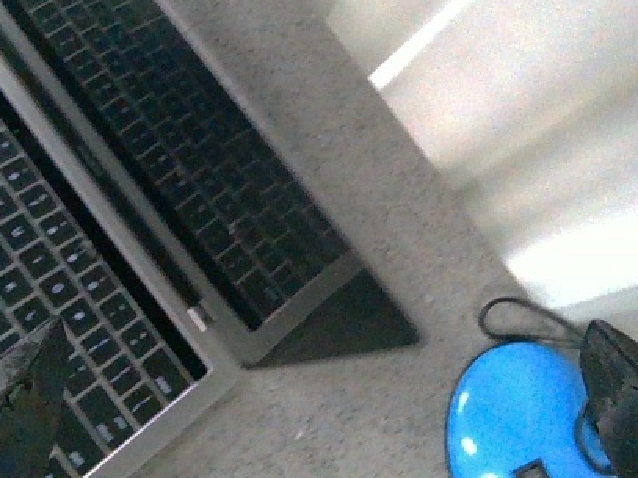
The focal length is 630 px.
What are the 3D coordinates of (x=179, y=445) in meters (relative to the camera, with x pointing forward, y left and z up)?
(0.334, 0.074, -0.110)

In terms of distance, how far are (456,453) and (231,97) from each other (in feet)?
0.98

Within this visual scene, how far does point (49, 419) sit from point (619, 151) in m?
0.39

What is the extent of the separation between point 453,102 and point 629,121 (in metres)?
0.11

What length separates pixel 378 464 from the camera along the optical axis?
0.38m

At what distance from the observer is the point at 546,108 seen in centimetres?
39.5

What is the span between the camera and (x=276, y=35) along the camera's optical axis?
1.464ft

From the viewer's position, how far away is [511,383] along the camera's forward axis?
0.42m

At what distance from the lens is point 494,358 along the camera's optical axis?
42.9 cm

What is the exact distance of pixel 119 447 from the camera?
1.022 ft

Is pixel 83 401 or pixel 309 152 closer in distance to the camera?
pixel 83 401

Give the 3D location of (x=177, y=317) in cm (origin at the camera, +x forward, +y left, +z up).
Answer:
(34.2, 7.8, -4.3)

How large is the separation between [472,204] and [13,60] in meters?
0.34

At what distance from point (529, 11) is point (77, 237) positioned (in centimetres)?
28.0

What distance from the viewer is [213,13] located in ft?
1.41

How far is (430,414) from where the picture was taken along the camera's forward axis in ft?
1.33

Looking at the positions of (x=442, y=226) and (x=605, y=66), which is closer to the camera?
(x=605, y=66)

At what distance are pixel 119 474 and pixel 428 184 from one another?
0.28 meters

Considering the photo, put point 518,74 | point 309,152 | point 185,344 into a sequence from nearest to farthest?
point 185,344
point 518,74
point 309,152

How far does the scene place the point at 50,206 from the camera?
1.080 feet

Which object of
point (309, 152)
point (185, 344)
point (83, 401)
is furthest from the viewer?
point (309, 152)

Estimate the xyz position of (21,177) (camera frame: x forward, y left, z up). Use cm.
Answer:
(32.7, 16.3, 3.3)
